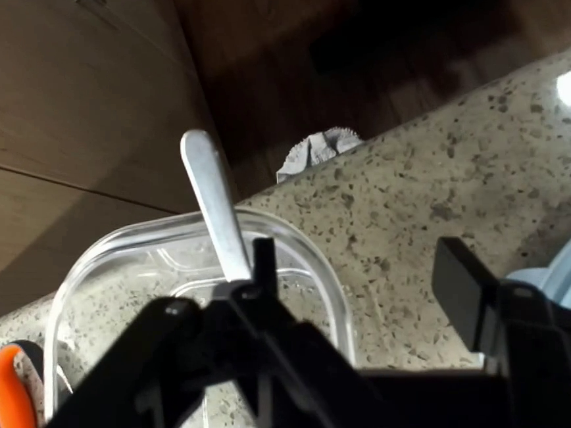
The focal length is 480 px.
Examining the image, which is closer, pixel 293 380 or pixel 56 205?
pixel 293 380

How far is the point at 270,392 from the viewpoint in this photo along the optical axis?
0.103 m

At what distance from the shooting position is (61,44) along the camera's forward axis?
66.7cm

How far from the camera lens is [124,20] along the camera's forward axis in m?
0.900

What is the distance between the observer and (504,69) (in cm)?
102.6

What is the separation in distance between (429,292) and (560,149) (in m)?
0.076

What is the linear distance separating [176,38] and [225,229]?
1077 mm

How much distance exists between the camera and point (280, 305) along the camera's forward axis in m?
0.121

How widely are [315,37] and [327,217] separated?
1.052 metres

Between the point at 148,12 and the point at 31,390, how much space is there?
947 millimetres

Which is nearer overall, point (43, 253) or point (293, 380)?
point (293, 380)

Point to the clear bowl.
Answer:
(133, 283)

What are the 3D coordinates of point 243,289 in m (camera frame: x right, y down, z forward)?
(-0.011, 0.020, 0.125)

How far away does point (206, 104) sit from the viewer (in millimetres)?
1126

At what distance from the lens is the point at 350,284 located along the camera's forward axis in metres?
0.215

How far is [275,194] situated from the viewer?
235 mm

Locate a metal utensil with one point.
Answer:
(215, 203)

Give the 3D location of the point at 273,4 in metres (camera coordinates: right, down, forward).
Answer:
(-0.032, -0.531, 1.231)
